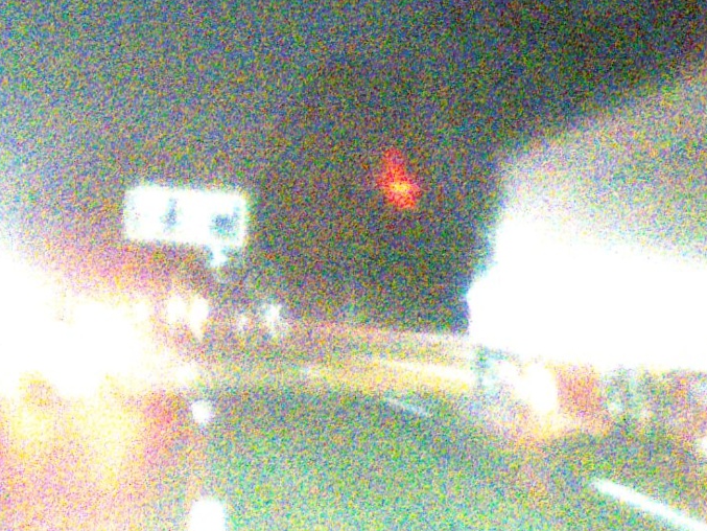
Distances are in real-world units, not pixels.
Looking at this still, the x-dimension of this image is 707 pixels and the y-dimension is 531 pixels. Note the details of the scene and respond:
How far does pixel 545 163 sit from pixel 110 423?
8303 millimetres

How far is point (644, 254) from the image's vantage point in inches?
764

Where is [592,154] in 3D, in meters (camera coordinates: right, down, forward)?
(3.12, -1.38, 22.11)

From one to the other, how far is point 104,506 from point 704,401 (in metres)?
5.13

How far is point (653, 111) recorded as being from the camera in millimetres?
19104

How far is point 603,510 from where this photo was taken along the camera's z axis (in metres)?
13.7

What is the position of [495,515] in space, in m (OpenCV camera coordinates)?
(1.11, 1.87, 13.18)

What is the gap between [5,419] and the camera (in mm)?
27293

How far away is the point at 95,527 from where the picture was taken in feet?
39.3

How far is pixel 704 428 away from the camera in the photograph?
14.4 metres

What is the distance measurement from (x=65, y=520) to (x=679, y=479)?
521 centimetres

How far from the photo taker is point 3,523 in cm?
1262

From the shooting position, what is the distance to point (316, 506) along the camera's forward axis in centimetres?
1378

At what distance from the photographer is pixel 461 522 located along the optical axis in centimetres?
1261

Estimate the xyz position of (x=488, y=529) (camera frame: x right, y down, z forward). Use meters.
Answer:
(0.99, 1.86, 12.48)
